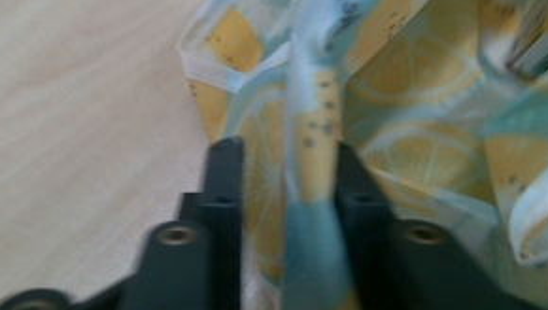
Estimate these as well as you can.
Q: As seen in the photo, which lies farther from the camera: the surface at [509, 95] or the surface at [80, 133]?
A: Farther: the surface at [80, 133]
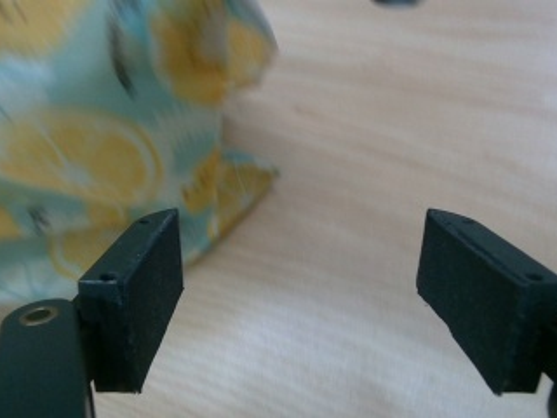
Q: As seen in the photo, which lies farther from the camera: the surface at [68, 256] or the surface at [258, 173]?
A: Farther: the surface at [258, 173]
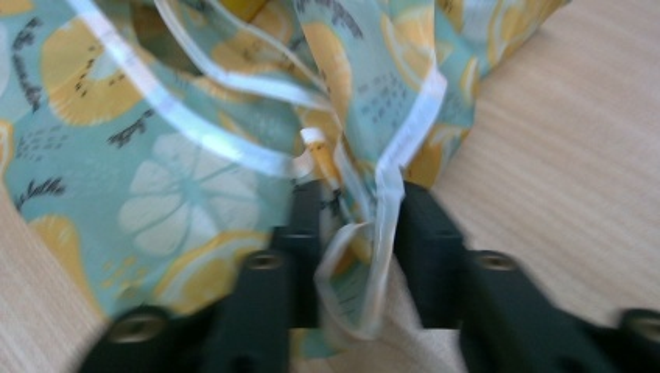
Q: As seen in the photo, which lies farther from the camera: the surface at [249, 263] or the surface at [640, 17]?
A: Farther: the surface at [640, 17]
